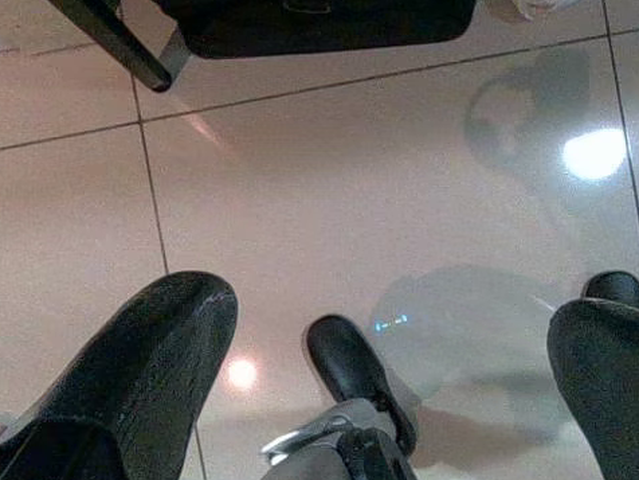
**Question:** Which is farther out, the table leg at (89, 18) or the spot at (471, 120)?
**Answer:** the spot at (471, 120)

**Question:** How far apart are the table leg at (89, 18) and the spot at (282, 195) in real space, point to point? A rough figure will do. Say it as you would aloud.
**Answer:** two hundred seventy-two millimetres

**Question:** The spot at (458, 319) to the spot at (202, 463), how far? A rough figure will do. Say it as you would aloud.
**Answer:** three hundred sixty-four millimetres

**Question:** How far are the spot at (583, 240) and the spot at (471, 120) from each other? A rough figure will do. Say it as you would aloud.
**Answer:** one hundred ninety-five millimetres

